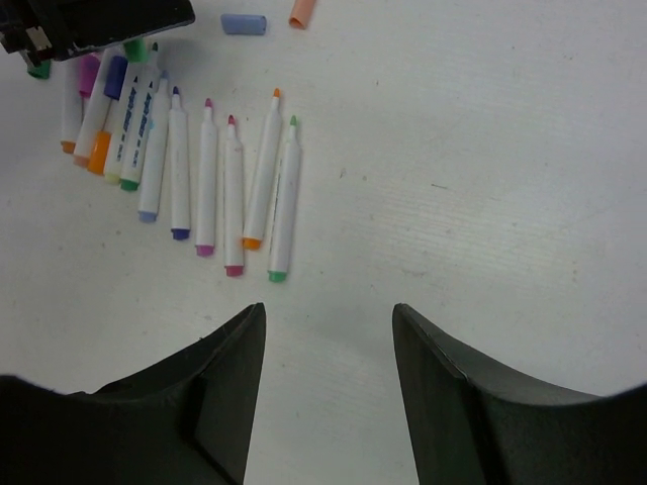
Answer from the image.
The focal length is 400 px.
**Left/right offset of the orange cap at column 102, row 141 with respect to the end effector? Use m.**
Approximately 0.168 m left.

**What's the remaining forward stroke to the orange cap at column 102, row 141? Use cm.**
Around 16.5 cm forward.

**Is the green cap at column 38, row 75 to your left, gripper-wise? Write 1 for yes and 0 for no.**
1

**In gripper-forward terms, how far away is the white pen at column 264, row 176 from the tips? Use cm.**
12.9 cm along the approach axis.

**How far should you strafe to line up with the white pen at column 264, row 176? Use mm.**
Looks like 45 mm left.

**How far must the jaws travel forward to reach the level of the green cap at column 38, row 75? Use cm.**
The green cap at column 38, row 75: 22.1 cm.

